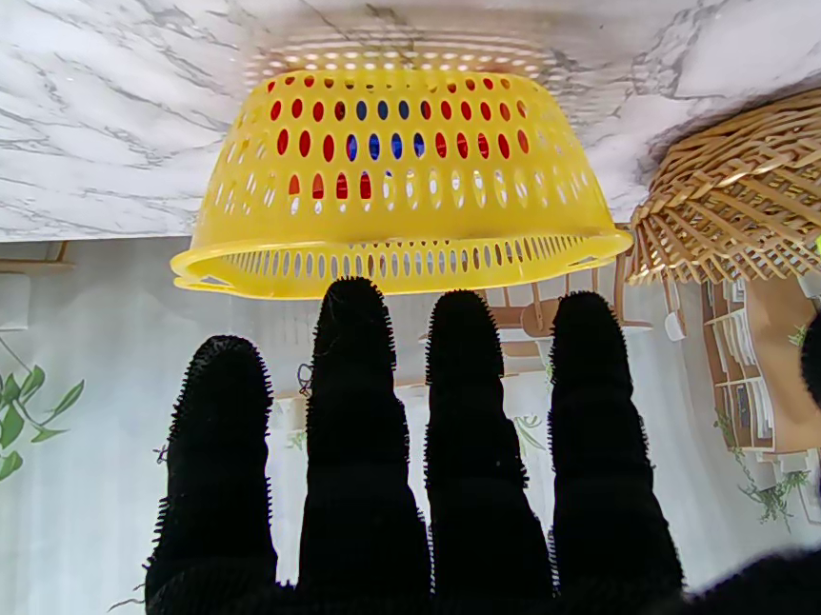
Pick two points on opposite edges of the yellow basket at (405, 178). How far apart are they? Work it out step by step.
Real size ≈ 12.6 cm
Edges: (207, 189), (590, 169)
Apparent size = sqrt((590 - 207)^2 + (189 - 169)^2) = 384 px
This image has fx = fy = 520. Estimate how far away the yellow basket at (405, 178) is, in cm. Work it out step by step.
Depth = focal length * real size / apparent size = 520 * 12.6 / 384 = 17.1 cm
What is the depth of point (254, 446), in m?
0.102
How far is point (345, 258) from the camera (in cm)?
29.1
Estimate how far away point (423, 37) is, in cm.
17.2
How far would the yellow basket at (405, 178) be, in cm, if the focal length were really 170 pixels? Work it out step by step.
Depth = focal length * real size / apparent size = 170 * 12.6 / 384 = 5.6 cm
